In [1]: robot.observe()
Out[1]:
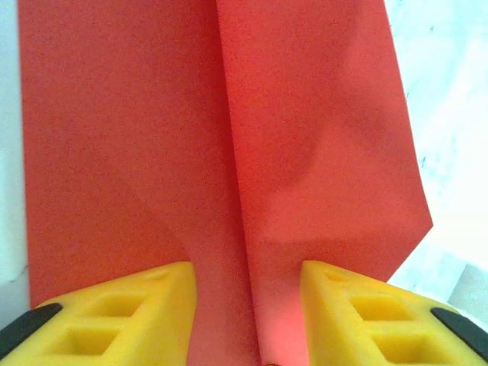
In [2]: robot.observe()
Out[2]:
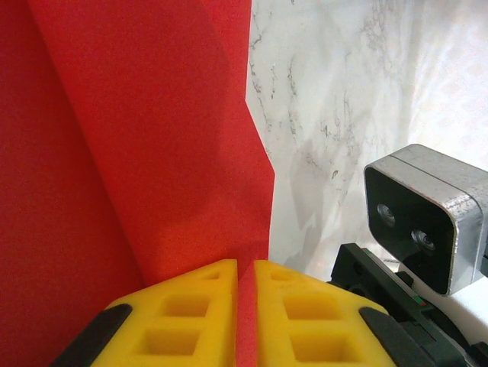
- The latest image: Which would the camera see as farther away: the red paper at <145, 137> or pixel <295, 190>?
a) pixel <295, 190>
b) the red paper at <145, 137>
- a
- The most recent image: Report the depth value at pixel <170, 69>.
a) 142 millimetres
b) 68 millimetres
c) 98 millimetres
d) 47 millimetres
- b
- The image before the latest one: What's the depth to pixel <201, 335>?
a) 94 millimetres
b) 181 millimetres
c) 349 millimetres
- a
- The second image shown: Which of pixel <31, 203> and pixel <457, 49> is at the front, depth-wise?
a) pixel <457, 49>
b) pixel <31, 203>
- b
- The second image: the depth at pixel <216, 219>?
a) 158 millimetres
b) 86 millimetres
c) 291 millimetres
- b
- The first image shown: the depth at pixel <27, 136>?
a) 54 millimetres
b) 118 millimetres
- a
